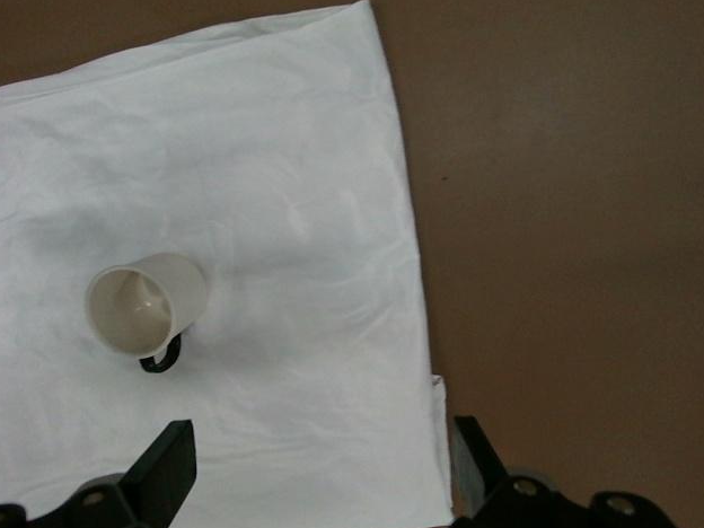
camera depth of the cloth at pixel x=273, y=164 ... 0.478 m
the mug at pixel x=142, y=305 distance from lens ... 0.496 m
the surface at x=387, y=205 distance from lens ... 0.479 m
